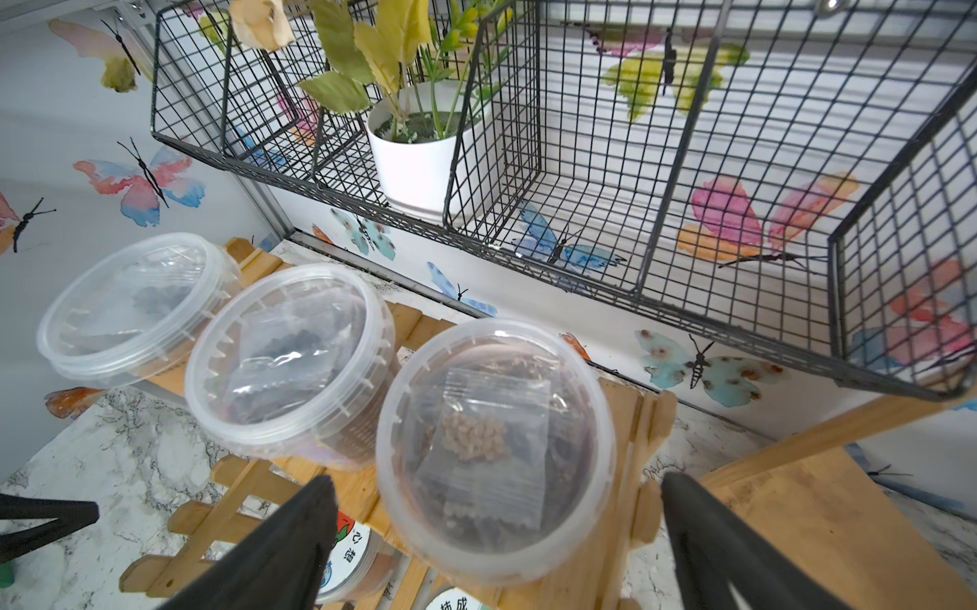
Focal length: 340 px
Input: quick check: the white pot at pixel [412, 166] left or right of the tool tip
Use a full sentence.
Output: With respect to the fingers, the white pot is located on the left.
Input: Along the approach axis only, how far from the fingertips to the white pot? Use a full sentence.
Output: The axial distance from the jaws to the white pot is 0.170m.
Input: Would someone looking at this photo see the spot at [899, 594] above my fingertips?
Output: No.
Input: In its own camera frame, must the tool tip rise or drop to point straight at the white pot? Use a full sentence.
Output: In this camera frame, the fingers aim at the white pot once they move up.
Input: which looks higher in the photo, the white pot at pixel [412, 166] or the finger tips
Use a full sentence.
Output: In the photo, the white pot at pixel [412, 166] appears higher than the finger tips.
